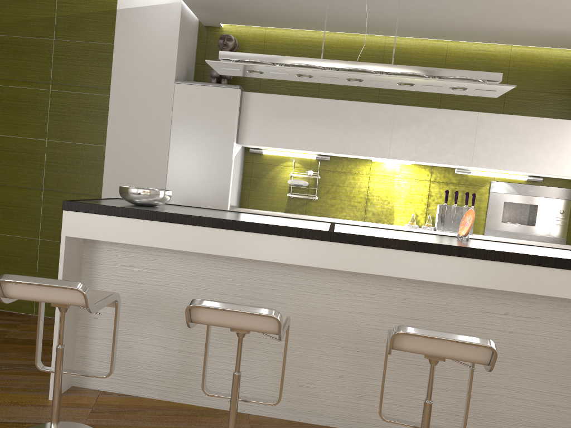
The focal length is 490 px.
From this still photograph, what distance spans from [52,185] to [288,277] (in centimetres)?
246

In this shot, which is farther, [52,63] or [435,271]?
[52,63]

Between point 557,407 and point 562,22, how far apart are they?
2.54 meters

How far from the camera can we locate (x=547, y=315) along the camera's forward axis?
105 inches

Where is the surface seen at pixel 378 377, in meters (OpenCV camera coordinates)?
(0.53, 0.92, 2.78)

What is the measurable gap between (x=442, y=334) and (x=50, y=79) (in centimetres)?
372

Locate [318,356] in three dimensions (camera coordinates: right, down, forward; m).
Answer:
(0.19, 0.81, 2.82)

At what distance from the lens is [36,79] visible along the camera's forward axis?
4115 mm

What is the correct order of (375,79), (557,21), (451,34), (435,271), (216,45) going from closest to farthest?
1. (435,271)
2. (375,79)
3. (557,21)
4. (451,34)
5. (216,45)

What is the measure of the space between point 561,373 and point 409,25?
8.69 feet

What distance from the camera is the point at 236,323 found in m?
2.04

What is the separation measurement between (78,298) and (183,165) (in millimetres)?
2047

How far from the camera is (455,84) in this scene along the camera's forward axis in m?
2.68

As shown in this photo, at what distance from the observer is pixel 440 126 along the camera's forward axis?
12.8 ft

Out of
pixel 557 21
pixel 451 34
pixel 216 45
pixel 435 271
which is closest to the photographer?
pixel 435 271

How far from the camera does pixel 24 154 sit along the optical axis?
4.16 metres

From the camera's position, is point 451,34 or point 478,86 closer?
point 478,86

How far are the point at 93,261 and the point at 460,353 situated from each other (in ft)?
6.89

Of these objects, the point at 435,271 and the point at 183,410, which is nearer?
the point at 435,271

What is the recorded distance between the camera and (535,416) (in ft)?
8.85

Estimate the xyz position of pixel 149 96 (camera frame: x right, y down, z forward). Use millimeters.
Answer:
(-1107, -957, 4015)

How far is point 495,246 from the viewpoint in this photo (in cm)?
279

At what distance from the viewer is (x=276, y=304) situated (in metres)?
2.83
